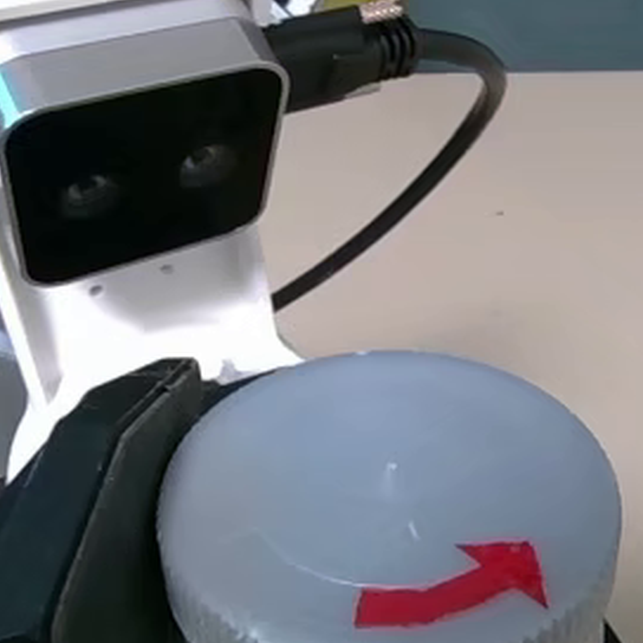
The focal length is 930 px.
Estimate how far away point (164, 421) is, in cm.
10.9
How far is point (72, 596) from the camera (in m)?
0.08
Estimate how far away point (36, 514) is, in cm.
8.6
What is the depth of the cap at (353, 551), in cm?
9.9
